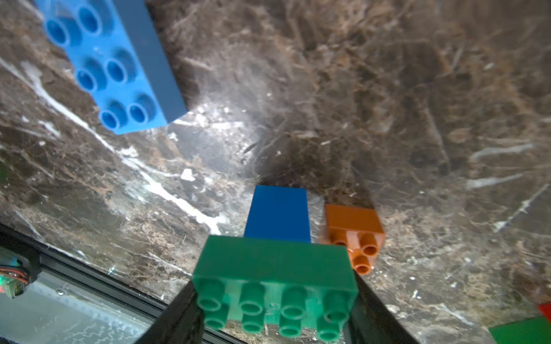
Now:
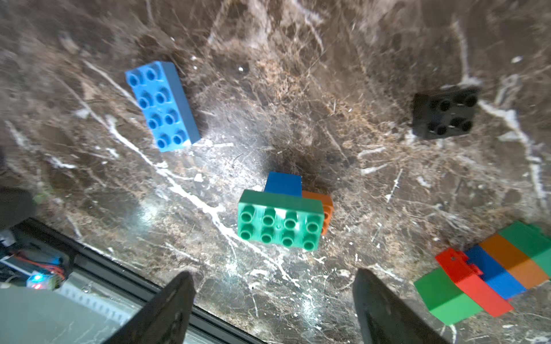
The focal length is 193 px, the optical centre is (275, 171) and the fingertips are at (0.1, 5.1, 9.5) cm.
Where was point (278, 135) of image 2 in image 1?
[328, 112]
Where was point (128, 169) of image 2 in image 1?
[79, 156]
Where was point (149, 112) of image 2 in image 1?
[78, 55]
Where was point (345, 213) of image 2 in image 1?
[417, 241]
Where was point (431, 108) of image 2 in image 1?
out of view
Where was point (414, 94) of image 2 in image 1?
out of view
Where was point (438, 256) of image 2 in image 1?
[544, 305]
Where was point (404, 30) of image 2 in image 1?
out of view
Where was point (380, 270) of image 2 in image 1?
[444, 310]
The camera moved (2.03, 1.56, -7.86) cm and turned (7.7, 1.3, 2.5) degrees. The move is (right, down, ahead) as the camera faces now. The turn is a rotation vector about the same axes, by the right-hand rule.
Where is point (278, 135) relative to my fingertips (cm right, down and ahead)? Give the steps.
In image 1: (328, 112)
Lens distortion: small
Corrected for the turn = (328, 112) rotated by (-7.7, -1.3, -2.5) degrees = (320, 138)
Parallax in x = 320 − 278 = 42 px
Pixels from centre = 320 − 275 = 45 px
Depth = (focal length × move right − pixels from centre × move ahead) ÷ parallax = (193 × 2.03 − 45 × (-7.86)) ÷ 42 = (391.79 − (-353.7)) ÷ 42 = 745.49 ÷ 42 = 17.7 cm
Right of the camera ≈ 0.3 cm
Down from the camera ≈ -3.0 cm
Offset = (right, down, depth) − fingertips = (0.3, -3.0, 17.7) − (0.1, 5.1, 9.5) = (0.2, -8.1, 8.2) cm
Between the fingers? no
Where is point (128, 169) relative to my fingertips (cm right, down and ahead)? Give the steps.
In image 1: (79, 156)
Lens distortion: small
Corrected for the turn = (79, 156) rotated by (-7.7, -1.3, -2.5) degrees = (70, 191)
Parallax in x = 70 − 128 = -58 px
Pixels from centre = 70 − 275 = -205 px
Depth = (focal length × move right − pixels from centre × move ahead) ÷ parallax = (193 × 2.03 − (-205) × (-7.86)) ÷ (-58) = (391.79 − 1611.3) ÷ (-58) = -1219.51 ÷ (-58) = 21.0 cm
Right of the camera = (x − centre x) × depth ÷ focal length = (128 − 275) × 21.0 ÷ 193 = -16.0 cm
Down from the camera = (y − centre y) × depth ÷ focal length = (169 − 171) × 21.0 ÷ 193 = -0.2 cm
Offset = (right, down, depth) − fingertips = (-16.0, -0.2, 21.0) − (0.1, 5.1, 9.5) = (-16.1, -5.3, 11.5) cm
Between the fingers? no
